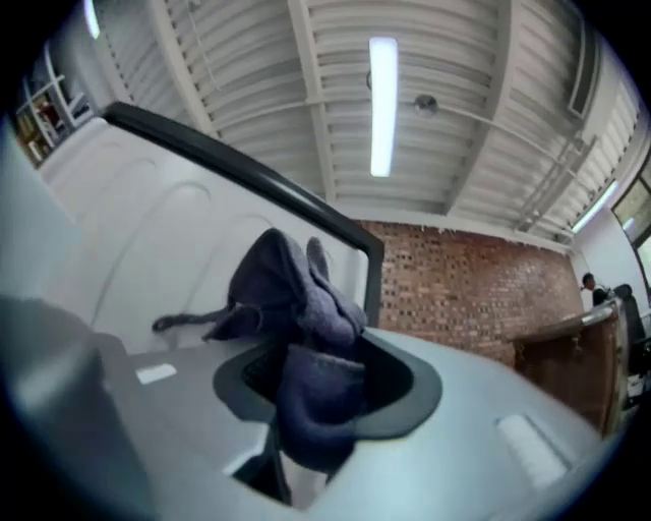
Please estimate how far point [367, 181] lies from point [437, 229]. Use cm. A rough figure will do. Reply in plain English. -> approx 110 cm
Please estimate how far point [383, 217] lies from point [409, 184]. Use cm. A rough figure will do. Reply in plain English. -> approx 55 cm
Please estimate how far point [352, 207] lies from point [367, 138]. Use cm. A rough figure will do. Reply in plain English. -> approx 89 cm
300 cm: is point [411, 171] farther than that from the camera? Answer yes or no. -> No.
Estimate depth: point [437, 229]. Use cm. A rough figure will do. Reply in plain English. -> About 169 cm.
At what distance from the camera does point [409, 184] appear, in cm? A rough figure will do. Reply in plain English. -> It's 174 cm away.
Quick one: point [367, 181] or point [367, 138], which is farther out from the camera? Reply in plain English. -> Point [367, 181] lies farther out.
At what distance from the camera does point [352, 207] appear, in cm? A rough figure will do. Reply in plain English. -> 206 cm or so.
